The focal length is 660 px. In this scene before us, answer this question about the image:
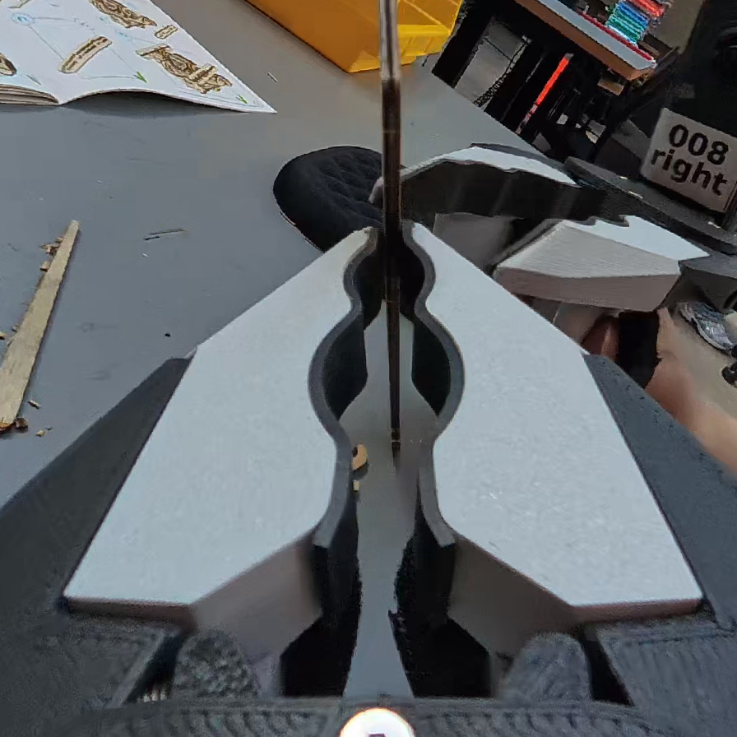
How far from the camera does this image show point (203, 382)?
0.306 feet

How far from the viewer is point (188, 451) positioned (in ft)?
0.275

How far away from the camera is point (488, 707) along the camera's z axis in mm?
57

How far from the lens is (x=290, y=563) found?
0.072 m

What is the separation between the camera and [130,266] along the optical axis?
245 millimetres

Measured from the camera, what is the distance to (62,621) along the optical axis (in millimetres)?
68

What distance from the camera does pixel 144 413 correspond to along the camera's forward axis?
0.089 meters

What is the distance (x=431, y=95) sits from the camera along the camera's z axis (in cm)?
65.1

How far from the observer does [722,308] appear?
205 millimetres
